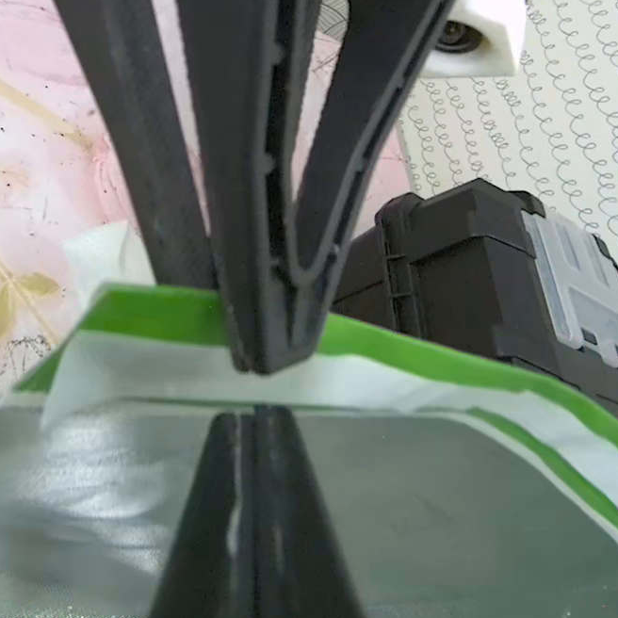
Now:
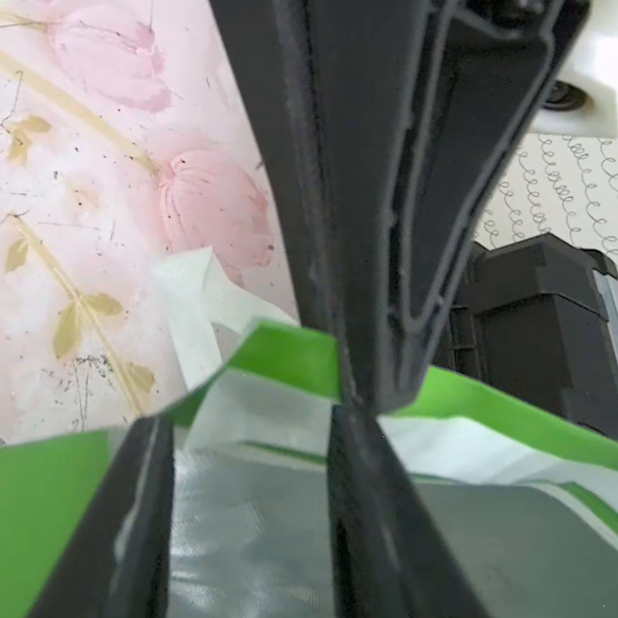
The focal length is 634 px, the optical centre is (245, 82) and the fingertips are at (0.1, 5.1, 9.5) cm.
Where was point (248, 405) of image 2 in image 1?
[113, 365]
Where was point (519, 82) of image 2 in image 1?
[411, 16]
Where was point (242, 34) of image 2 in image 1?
out of view
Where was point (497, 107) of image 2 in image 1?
[390, 43]
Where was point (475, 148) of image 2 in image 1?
[367, 86]
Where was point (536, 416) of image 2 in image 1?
[430, 351]
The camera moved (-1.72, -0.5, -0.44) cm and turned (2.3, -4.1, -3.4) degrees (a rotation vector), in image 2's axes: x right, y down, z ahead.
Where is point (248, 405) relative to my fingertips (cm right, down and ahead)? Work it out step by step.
Match in image 1: (113, 365)
Lens distortion: small
Without the rotation = (113, 365) rotated by (-2.3, 4.1, 3.4) degrees = (140, 385)
Parallax in x = 140 - 248 = -108 px
Pixels from centre = 140 - 245 = -105 px
Depth = (focal length * move right - pixels from centre * move ahead) / parallax = (634 * (-1.72) - (-105) * (-0.44)) / (-108) = (-1090.48 - 46.2) / (-108) = -1136.68 / (-108) = 10.5 cm
Right of the camera: about 0.0 cm
Down from the camera: about 5.1 cm
Offset = (right, down, depth) - fingertips = (0.0, 5.1, 10.5) - (0.1, 5.1, 9.5) = (-0.1, 0.0, 1.0) cm
Is that point where the fingertips would close? maybe
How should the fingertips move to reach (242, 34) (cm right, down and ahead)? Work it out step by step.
Match in image 1: out of view, so can't triangulate
Depth: about 9.9 cm
Right of the camera = (x - centre x) * depth / focal length = (242 - 245) * 9.9 / 634 = 0.0 cm
Down from the camera = (y - centre y) * depth / focal length = (34 - 82) * 9.9 / 634 = -0.7 cm
Offset = (right, down, depth) - fingertips = (0.0, -0.7, 9.9) - (0.1, 5.1, 9.5) = (-0.1, -5.8, 0.4) cm
Is that point where the fingertips would close? no
